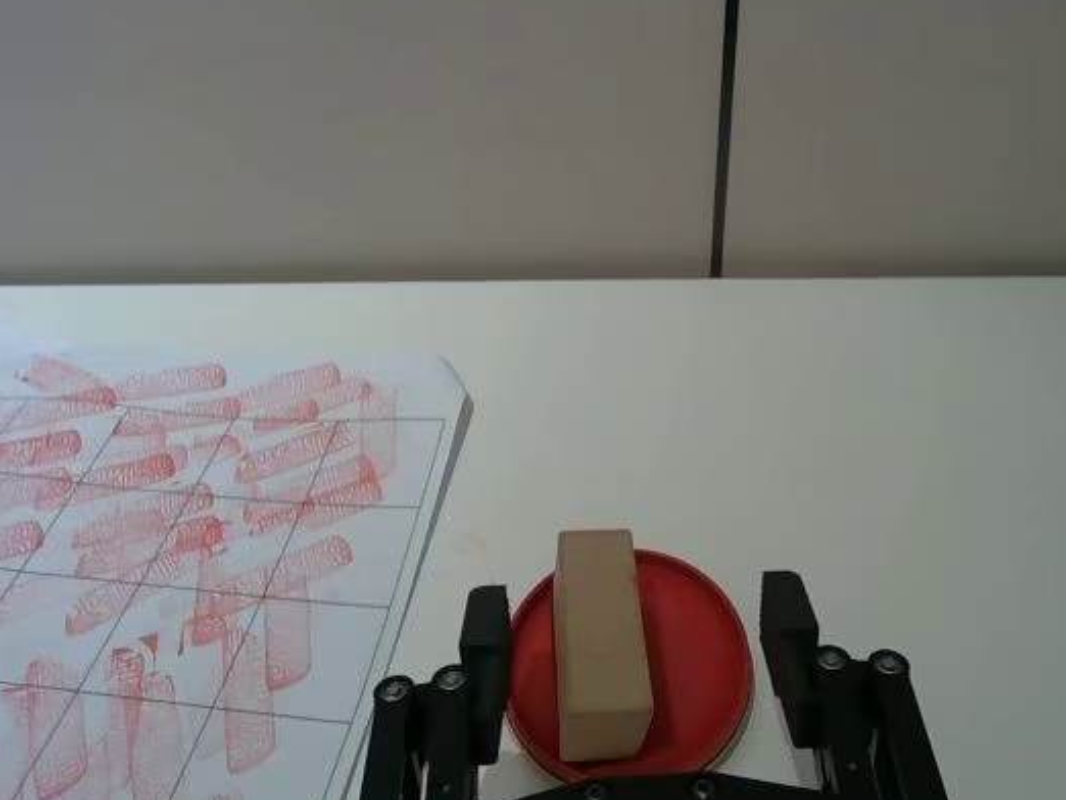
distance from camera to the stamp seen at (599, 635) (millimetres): 184
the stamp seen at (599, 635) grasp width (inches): 0.8
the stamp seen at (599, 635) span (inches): 2.1
